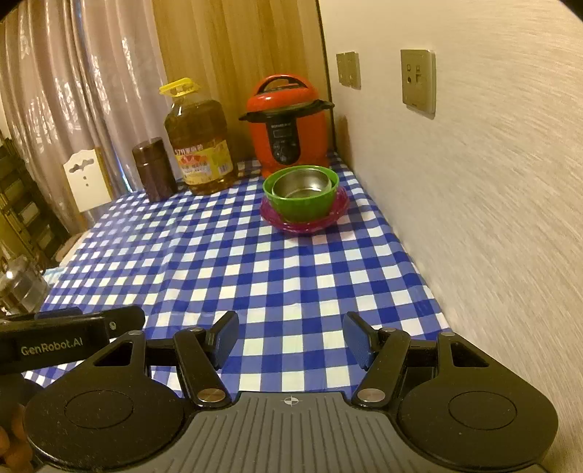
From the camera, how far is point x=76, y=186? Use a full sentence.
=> The depth of point x=76, y=186 is 136.5 cm.
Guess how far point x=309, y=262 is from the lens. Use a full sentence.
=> The camera is separated from point x=309, y=262 by 47.7 cm.
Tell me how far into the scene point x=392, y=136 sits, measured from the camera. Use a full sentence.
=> Measured from the camera, point x=392, y=136 is 42.5 cm away.
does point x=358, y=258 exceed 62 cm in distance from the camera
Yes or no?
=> No.
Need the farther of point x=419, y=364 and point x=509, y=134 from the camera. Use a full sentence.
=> In this photo, of point x=419, y=364 and point x=509, y=134, the more distant one is point x=509, y=134.
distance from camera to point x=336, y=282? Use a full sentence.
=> The depth of point x=336, y=282 is 42.9 cm.
